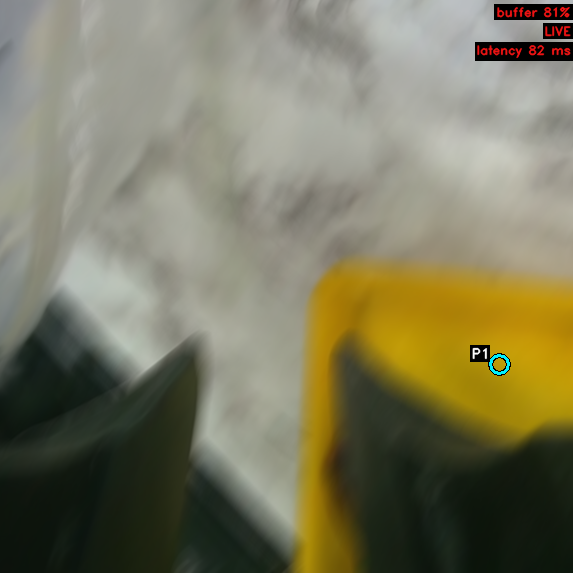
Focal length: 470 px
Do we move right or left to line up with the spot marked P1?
Right
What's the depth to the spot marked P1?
About 18.8 centimetres
